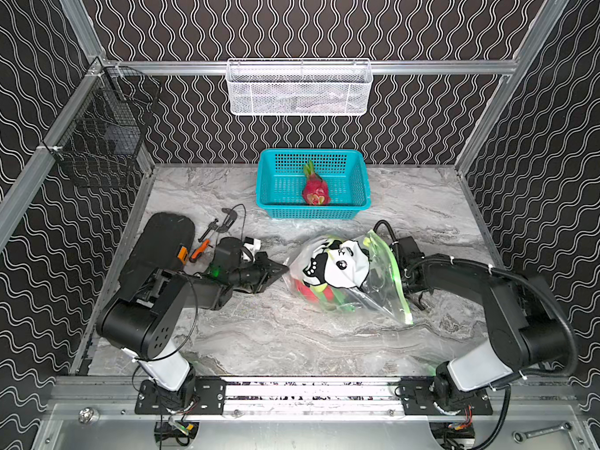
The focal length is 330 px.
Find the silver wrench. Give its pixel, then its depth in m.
(518, 436), 0.710 m
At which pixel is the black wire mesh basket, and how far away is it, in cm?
(101, 134), 96.7 cm
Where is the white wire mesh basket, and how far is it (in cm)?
(298, 88), 105.3 cm
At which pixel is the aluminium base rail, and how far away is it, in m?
(214, 397), 0.757 m
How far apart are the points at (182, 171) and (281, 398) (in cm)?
82.0
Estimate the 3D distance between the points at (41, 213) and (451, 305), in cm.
104.9
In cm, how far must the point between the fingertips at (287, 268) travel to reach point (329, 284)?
15.7
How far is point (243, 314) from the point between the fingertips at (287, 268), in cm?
16.9
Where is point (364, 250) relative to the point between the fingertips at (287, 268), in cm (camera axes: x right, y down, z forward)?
19.6, -6.1, -6.8
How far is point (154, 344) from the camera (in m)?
0.470
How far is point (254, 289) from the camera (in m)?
0.858
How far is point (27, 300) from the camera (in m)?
0.699
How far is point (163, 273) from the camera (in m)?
0.547
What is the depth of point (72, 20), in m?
0.836
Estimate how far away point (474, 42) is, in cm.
92.2
